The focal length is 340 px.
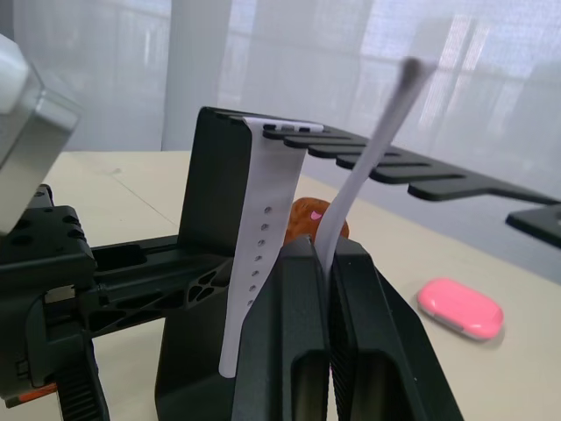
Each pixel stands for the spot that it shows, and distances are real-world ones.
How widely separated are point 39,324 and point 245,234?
7.4 cm

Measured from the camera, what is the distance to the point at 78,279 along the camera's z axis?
104mm

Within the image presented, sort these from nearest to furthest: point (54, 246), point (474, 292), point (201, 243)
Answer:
point (54, 246) → point (201, 243) → point (474, 292)

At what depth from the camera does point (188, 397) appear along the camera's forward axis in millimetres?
177

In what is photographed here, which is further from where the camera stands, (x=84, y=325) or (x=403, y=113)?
(x=84, y=325)

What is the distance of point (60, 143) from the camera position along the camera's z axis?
3.22 inches

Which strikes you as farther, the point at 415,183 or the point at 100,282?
the point at 100,282

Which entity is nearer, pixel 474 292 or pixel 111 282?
pixel 111 282

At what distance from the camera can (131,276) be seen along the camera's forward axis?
120 mm

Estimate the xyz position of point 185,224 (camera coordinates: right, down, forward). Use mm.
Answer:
(-38, 7, 137)

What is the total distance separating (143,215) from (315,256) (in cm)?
40.6

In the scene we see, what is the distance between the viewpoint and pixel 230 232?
13.9 cm

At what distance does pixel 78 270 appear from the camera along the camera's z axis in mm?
104

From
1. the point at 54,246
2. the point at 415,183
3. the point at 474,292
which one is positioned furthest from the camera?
the point at 474,292

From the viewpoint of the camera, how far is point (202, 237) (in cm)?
13.9

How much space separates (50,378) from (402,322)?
0.377 ft

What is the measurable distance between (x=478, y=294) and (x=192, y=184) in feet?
1.172

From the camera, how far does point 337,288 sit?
0.069m

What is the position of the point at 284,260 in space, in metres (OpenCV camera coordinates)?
(0.001, 0.011, 0.074)

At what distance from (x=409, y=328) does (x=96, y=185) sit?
521 mm

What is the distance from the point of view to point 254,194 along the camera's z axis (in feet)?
0.438

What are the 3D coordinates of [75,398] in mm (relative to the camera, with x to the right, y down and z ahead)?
(-66, 61, 110)
